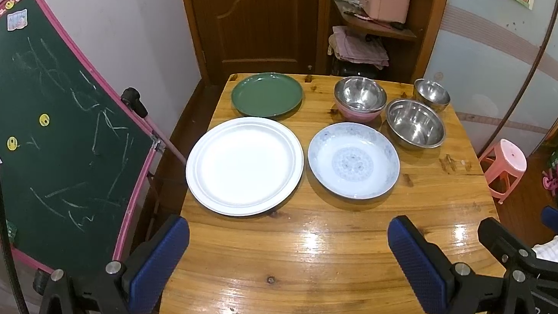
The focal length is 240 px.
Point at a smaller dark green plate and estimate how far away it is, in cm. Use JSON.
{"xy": [267, 95], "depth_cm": 58.6}
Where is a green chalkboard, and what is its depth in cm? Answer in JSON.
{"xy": [95, 152], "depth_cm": 45.3}
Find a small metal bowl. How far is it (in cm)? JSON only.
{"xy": [414, 124], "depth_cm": 50.6}
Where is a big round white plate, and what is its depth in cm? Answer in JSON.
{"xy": [246, 164], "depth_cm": 46.0}
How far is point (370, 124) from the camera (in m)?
0.52
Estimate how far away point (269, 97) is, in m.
0.58
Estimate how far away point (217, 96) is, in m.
1.66
